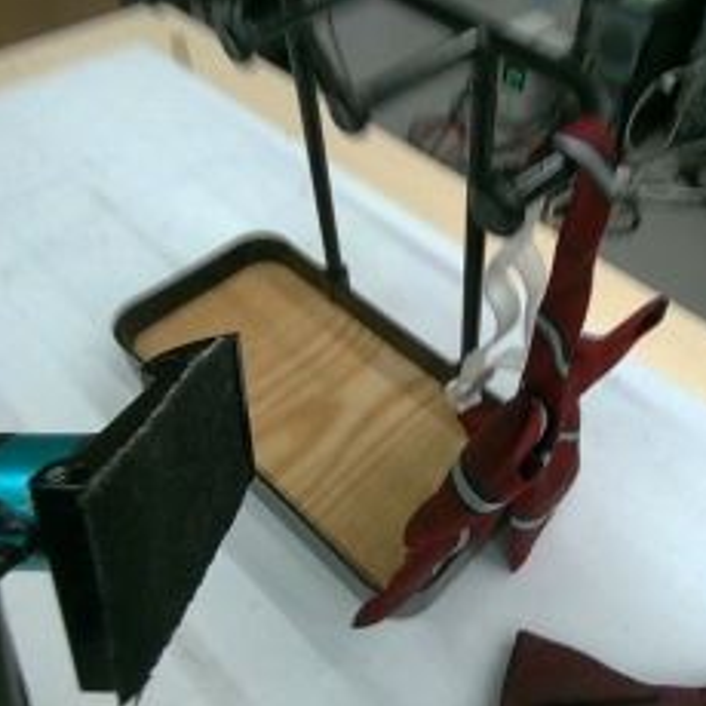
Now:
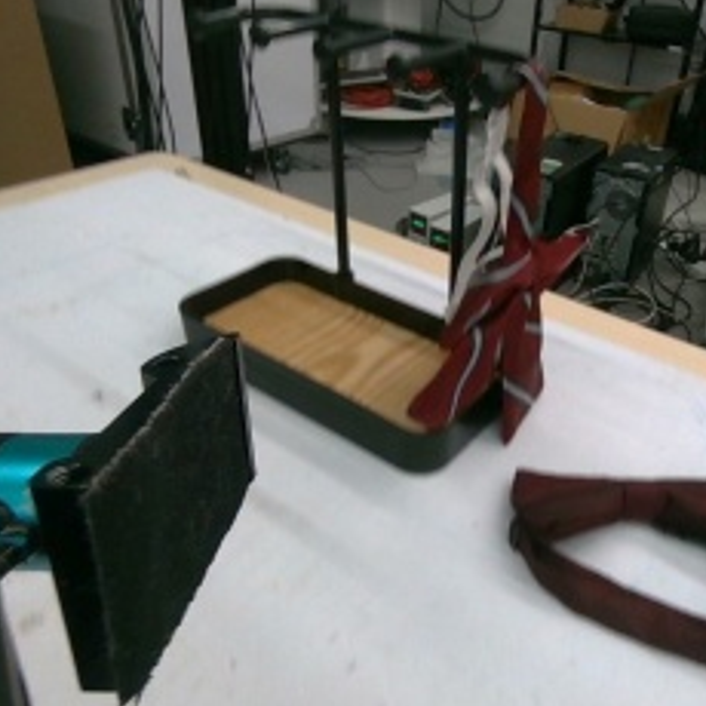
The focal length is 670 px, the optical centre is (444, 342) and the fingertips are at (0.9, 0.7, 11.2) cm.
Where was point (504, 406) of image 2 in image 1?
[513, 542]
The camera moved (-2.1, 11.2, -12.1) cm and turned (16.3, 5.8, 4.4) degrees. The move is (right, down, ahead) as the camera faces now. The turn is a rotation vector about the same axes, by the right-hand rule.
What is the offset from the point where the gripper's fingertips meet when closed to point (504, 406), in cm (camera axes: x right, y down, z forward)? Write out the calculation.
In image 1: (513, 542)
Lens distortion: small
With the camera's turn undone = (513, 542) rotated by (-16.3, -5.8, -4.4) degrees = (474, 769)
Parallax in y = 769 - 406 = 363 px
Pixels from centre = 769 - 342 = 427 px
Depth = (focal length * move down - pixels from centre * move ahead) / parallax = (670 * 11.2 - 427 * (-12.1)) / 363 = (7504 - (-5166.7)) / 363 = 12670.7 / 363 = 34.9 cm
Right of the camera = (x - centre x) * depth / focal length = (504 - 444) * 34.9 / 670 = 3.1 cm
Down from the camera = (y - centre y) * depth / focal length = (406 - 342) * 34.9 / 670 = 3.3 cm
Offset = (right, down, depth) - fingertips = (3.1, 3.3, 34.9) - (0.9, 0.7, 11.2) = (2.2, 2.6, 23.7) cm
Between the fingers? no
